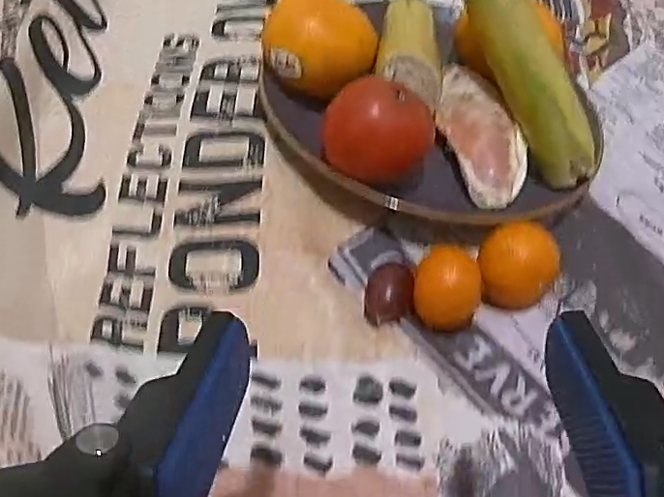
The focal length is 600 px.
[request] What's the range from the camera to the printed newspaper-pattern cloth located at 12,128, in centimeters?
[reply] 26.1
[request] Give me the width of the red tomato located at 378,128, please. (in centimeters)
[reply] 5.0
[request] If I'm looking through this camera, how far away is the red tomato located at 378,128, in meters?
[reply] 0.251
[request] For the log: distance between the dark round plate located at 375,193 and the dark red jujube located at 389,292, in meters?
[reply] 0.044
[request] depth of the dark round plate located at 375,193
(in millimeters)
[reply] 260
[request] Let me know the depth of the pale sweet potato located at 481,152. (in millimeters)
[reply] 293
